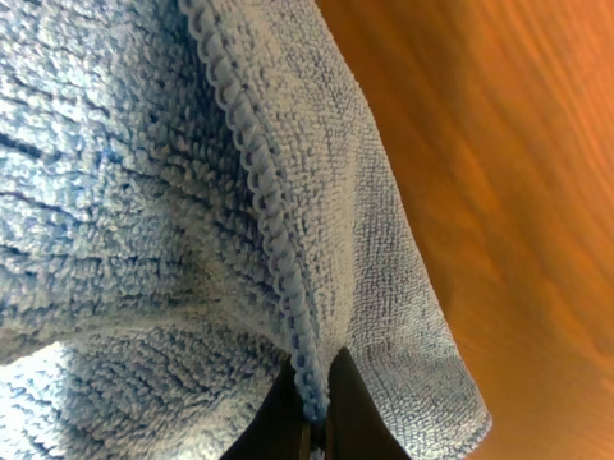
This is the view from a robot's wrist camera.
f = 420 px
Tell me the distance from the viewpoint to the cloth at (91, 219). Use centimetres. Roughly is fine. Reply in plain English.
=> The depth of the cloth at (91, 219) is 10 cm.
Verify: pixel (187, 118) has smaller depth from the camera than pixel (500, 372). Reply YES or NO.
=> YES
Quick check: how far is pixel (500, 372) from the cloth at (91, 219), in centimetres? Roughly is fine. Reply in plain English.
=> The distance of pixel (500, 372) from the cloth at (91, 219) is about 20 cm.
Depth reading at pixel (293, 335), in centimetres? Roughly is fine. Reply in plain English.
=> Pixel (293, 335) is at a depth of 9 cm.
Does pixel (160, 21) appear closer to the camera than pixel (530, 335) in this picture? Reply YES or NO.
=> YES
